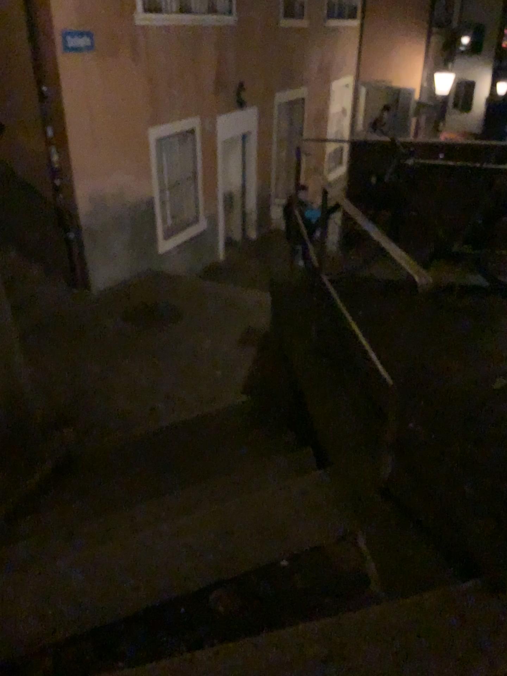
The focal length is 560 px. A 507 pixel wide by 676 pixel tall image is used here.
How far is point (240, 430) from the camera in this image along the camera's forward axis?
359cm

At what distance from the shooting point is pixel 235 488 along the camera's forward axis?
2467 mm

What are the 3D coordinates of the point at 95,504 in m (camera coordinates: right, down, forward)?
(-0.70, 0.78, 2.52)

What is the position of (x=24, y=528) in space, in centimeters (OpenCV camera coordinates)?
(-95, 82, 235)

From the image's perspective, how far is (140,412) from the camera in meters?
4.77

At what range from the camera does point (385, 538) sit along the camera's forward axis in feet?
6.35

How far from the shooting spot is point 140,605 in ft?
5.57

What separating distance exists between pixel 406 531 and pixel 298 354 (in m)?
1.29

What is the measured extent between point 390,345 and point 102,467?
1.80 meters

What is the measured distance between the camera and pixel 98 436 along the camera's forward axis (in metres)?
4.30

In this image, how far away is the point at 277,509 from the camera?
2.07 meters

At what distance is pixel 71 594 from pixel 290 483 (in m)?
0.93

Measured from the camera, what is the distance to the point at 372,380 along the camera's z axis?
109 inches

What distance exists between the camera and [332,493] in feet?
7.14

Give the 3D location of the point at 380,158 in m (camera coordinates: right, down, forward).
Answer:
(0.83, -1.12, 3.66)

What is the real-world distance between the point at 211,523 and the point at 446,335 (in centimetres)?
184
